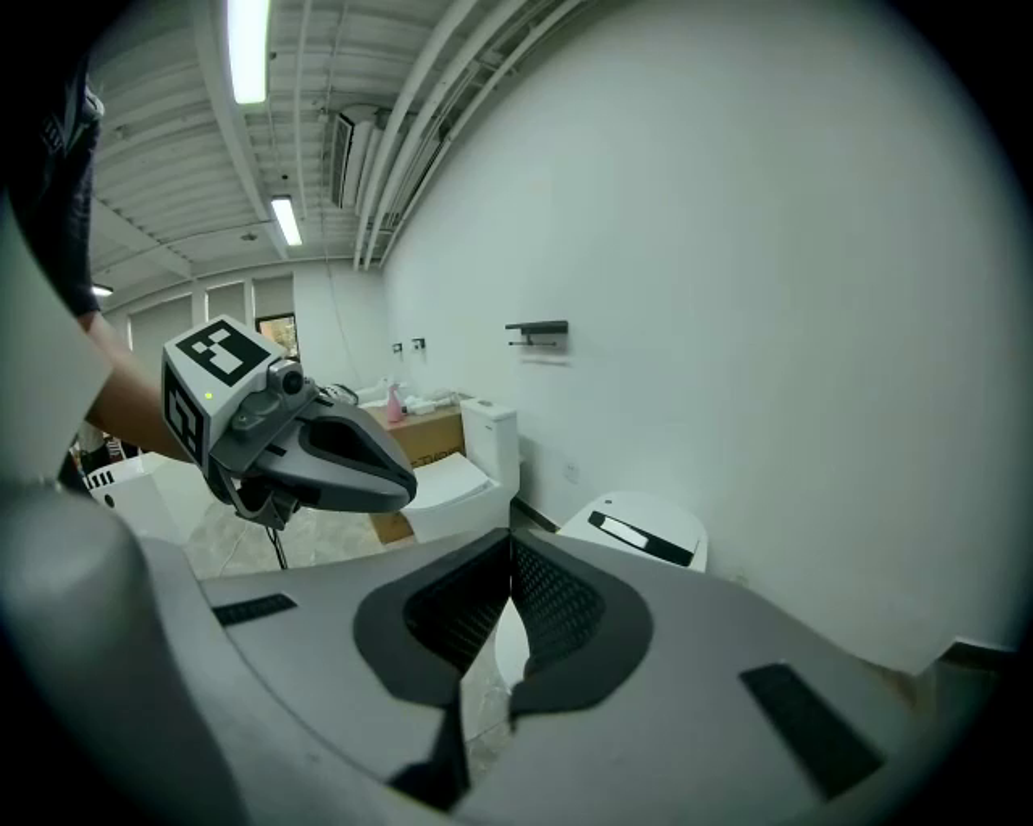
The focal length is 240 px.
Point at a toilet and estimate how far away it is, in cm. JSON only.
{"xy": [468, 491], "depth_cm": 103.0}
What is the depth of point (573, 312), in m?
0.901
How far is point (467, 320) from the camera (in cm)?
158.6
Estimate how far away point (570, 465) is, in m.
1.076
